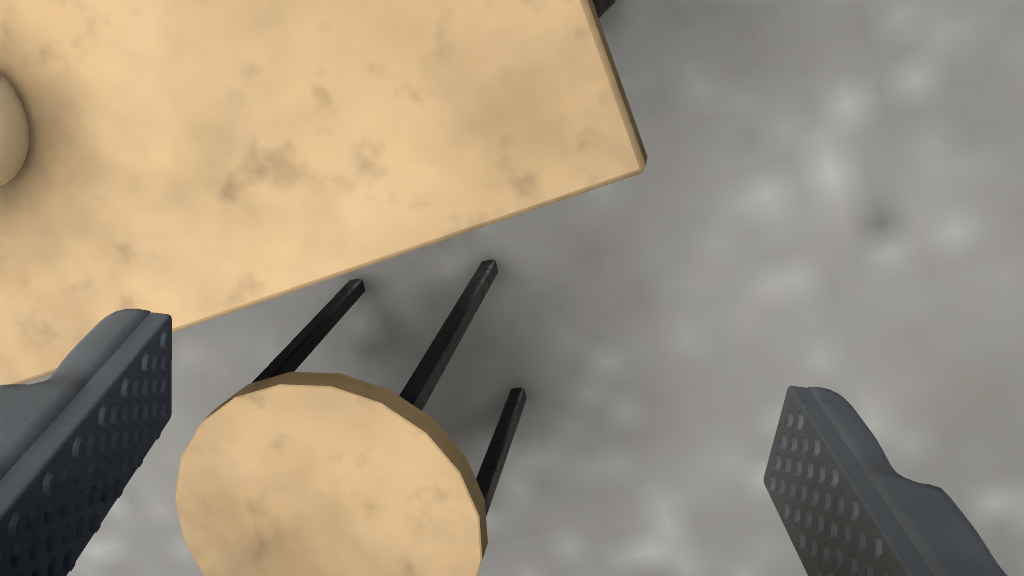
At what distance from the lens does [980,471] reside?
1.277m

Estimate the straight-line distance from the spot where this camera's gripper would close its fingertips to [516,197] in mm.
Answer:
315

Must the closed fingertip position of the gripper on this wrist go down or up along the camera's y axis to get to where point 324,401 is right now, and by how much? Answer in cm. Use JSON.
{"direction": "down", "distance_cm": 8.7}

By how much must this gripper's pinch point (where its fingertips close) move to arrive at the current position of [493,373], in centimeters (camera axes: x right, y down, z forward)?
(-2.1, 10.4, 119.1)

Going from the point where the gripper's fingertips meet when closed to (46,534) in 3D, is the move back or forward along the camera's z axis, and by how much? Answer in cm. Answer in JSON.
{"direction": "back", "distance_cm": 4.8}

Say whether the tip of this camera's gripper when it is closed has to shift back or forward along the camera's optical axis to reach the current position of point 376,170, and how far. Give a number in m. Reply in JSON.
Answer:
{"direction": "forward", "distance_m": 0.316}

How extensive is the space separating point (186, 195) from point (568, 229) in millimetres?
794

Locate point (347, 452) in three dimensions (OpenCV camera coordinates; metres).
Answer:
(-0.157, 0.157, 0.889)

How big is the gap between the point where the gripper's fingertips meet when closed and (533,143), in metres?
0.311

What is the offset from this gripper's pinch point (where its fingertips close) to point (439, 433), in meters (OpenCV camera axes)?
(-0.063, 0.119, 0.724)

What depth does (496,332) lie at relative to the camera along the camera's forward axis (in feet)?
4.360

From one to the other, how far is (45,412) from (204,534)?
2.970ft

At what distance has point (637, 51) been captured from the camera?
115.7cm

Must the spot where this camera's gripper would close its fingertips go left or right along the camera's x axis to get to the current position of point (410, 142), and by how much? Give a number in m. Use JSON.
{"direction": "left", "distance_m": 0.045}

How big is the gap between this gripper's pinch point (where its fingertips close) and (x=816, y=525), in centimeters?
5.8

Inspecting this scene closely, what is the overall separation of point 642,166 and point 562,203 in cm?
79.0

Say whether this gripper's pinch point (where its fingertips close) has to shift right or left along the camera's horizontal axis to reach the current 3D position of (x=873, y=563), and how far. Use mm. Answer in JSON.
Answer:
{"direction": "right", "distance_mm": 54}

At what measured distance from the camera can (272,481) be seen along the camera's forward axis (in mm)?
917

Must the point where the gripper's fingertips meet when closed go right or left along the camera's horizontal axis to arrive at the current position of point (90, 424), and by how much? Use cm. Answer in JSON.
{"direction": "left", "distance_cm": 5.1}

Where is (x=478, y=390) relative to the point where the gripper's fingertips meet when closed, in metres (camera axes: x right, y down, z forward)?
(-0.043, 0.131, 1.205)
